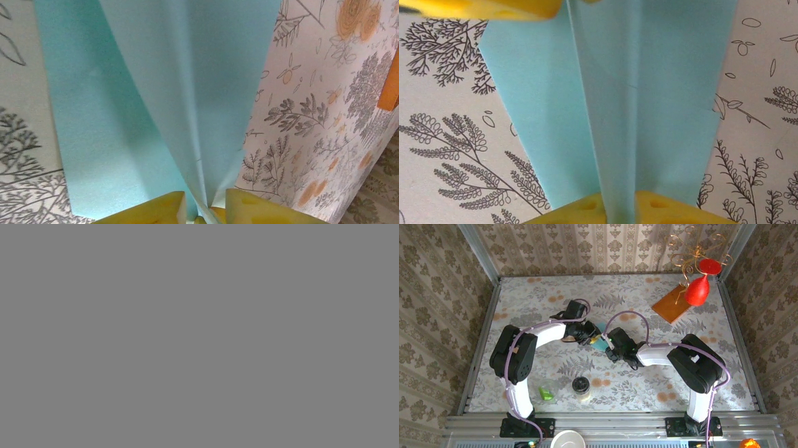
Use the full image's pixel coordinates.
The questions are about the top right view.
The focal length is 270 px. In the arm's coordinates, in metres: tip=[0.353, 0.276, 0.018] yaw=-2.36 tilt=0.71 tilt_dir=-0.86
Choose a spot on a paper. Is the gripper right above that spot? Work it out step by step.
Paper: at (672, 55)
Going straight down, the gripper lands at: (622, 204)
Error right in the image ~ 0.022 m
Error up in the image ~ 0.057 m
Image right, in the arm's axes = (cos(yaw), sin(yaw)) = (cos(-2.36), sin(-2.36)) = (-0.710, -0.704)
Image up, in the arm's axes = (-sin(yaw), cos(yaw)) = (0.704, -0.710)
Move = error right * image right + error up * image up = 0.022 * (-0.710, -0.704) + 0.057 * (0.704, -0.710) = (0.025, -0.056) m
New position = tip + move = (0.353, 0.276) + (0.025, -0.056) = (0.378, 0.220) m
Length of the move = sqrt(0.025**2 + (-0.056)**2) = 0.061 m
Lined up (within 0.02 m)? 0.061 >= 0.02, so no
